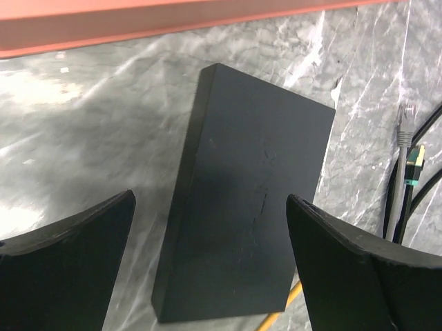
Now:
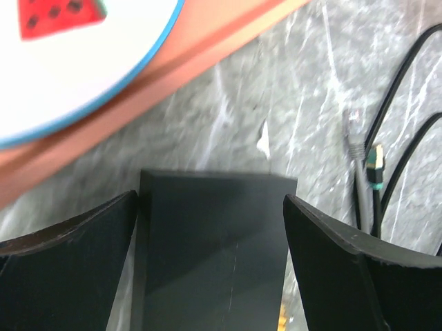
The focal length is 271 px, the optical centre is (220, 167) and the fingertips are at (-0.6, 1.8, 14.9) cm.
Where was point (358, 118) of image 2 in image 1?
[412, 111]
